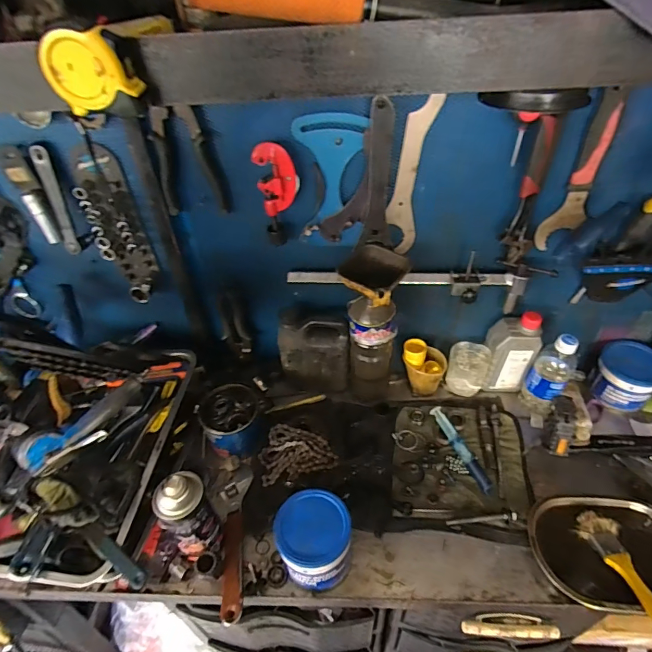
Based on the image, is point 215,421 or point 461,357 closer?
point 215,421

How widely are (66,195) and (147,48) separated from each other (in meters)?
0.39

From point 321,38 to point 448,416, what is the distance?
2.078 feet

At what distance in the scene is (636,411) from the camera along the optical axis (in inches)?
31.00

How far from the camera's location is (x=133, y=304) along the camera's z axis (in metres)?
0.80

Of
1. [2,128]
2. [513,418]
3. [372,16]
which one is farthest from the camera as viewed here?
[513,418]

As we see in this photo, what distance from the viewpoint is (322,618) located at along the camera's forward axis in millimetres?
607

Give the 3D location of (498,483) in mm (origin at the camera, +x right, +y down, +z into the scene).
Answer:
(284, 258, 686)

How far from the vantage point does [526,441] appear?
0.75m

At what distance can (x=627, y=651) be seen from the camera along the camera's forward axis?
1.07m

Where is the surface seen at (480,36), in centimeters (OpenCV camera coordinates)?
(11.3, -21.2, 30.6)

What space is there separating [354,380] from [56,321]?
0.54 metres

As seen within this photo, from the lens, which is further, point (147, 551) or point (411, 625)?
point (411, 625)

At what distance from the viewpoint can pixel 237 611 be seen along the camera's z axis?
1.794 feet

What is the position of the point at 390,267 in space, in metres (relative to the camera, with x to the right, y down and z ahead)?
(0.100, -0.091, 0.647)

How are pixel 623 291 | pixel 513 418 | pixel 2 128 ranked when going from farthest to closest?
pixel 513 418 → pixel 623 291 → pixel 2 128

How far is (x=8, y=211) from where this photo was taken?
0.43 metres

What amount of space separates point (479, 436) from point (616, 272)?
13.57 inches

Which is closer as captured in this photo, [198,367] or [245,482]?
[245,482]

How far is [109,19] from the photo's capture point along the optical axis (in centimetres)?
39.1

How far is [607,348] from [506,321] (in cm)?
21.2

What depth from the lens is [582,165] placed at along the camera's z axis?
58.2 centimetres

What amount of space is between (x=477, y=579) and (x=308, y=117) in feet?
2.23
